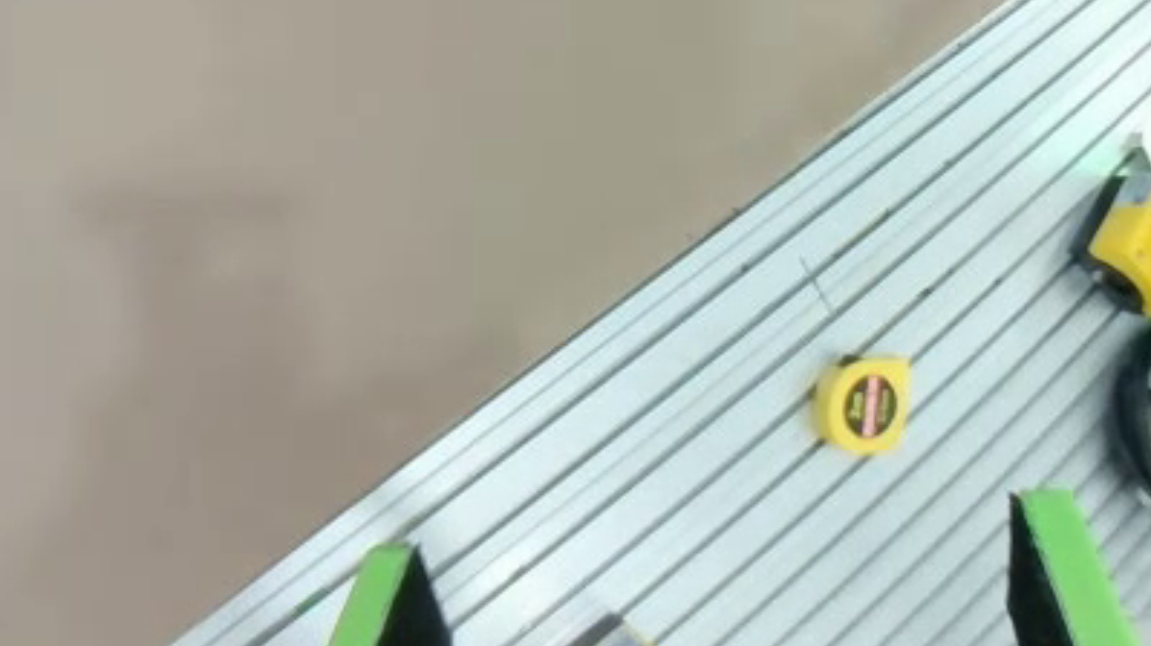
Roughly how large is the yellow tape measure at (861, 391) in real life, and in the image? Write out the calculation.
True span ≈ 6.0 cm
Edges: (861, 356), (861, 454)
Span in the image = 454 - 356 = 98 px
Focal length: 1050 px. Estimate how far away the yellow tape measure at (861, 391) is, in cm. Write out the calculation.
Distance = focal length × true span / span in the image = 1050 × 6.0 / 98 = 64.3 cm
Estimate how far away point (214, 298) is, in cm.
35.7
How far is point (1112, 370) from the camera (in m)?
0.758
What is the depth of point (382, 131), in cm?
38.4
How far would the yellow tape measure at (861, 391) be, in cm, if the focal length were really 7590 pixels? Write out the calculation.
Distance = focal length × true span / span in the image = 7590 × 6.0 / 98 = 464.7 cm
